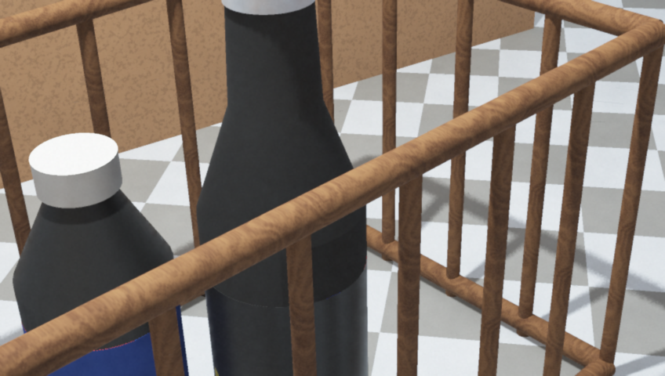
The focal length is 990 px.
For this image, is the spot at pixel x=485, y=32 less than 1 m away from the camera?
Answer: yes
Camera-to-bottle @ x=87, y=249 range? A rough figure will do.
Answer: About 0.34 m from the camera.
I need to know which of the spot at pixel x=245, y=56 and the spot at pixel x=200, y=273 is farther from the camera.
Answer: The spot at pixel x=245, y=56, it's more distant.
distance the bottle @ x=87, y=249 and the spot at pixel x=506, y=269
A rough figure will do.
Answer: That's roughly 0.28 m.
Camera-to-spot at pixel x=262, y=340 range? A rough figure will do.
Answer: The camera is 0.35 m from the spot at pixel x=262, y=340.
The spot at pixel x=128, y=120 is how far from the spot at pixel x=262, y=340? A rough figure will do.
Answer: Looks like 0.35 m.
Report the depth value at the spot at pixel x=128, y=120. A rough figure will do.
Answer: The depth is 0.67 m.
